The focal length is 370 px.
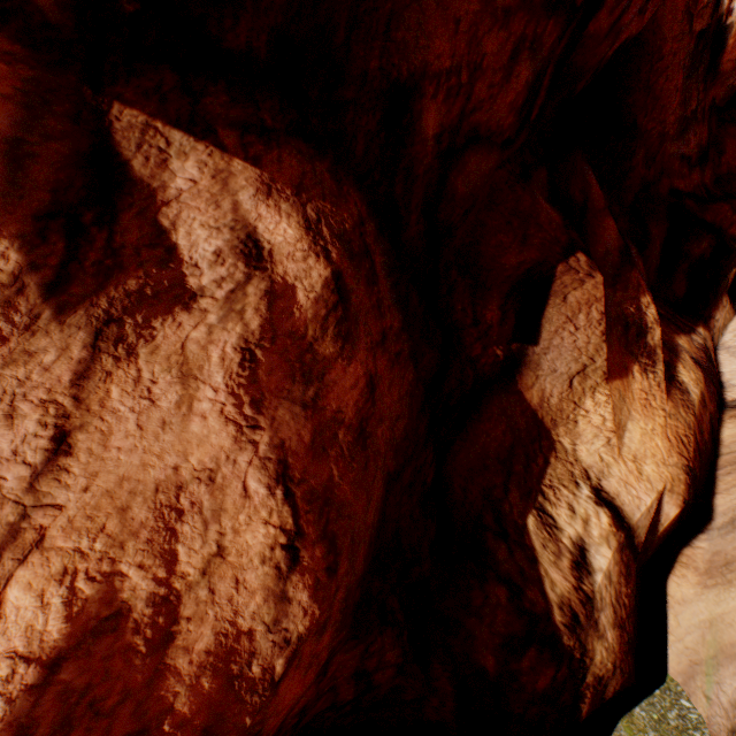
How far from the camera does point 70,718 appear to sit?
144 cm

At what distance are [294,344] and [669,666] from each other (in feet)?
18.9

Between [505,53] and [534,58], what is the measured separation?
44cm

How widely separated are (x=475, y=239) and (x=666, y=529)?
405cm

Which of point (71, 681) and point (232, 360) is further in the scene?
point (232, 360)

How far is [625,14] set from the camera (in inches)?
177

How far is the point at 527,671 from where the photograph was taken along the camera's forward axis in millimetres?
3307

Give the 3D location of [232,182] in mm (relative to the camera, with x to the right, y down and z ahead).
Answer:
(-899, -1235, 2447)

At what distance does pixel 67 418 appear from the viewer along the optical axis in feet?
5.70

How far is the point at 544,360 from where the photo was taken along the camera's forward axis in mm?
4164

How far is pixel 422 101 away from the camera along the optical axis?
3354 millimetres

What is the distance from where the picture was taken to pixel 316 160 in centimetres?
306

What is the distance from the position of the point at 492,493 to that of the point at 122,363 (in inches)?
136

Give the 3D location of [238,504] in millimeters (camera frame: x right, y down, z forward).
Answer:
(-671, 706, 1907)

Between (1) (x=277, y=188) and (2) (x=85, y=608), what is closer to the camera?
(2) (x=85, y=608)

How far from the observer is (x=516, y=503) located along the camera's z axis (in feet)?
12.6

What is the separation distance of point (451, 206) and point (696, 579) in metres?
5.29

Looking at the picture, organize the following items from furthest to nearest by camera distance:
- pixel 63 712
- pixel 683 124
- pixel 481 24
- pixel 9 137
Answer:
pixel 683 124
pixel 481 24
pixel 9 137
pixel 63 712

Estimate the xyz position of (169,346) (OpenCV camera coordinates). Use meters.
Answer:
(-1.10, -0.12, 2.04)

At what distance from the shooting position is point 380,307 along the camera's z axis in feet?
9.75

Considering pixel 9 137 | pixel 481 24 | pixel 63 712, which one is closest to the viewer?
pixel 63 712

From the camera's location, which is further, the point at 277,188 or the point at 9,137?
the point at 277,188

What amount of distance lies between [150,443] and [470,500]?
2.97 metres
